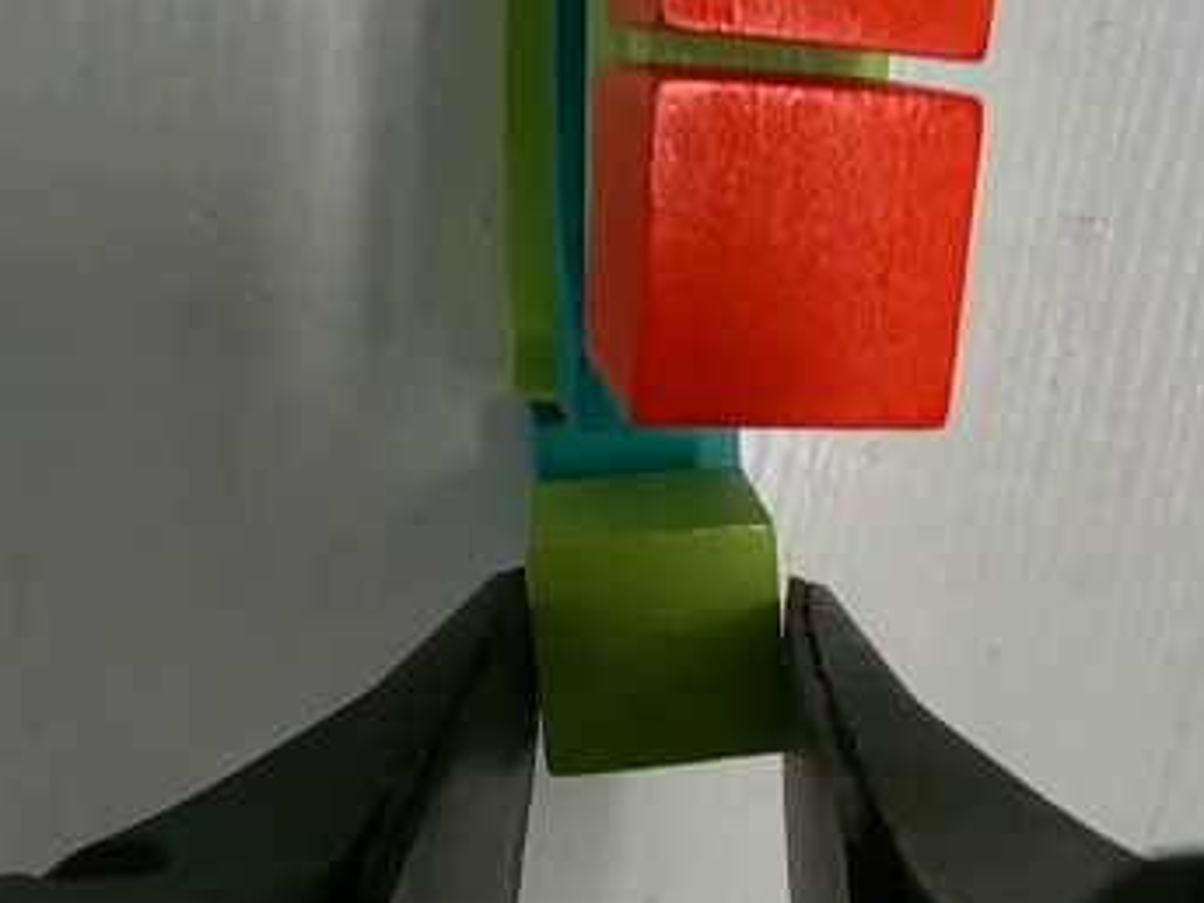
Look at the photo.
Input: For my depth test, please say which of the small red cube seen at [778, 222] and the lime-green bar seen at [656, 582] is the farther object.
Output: the lime-green bar
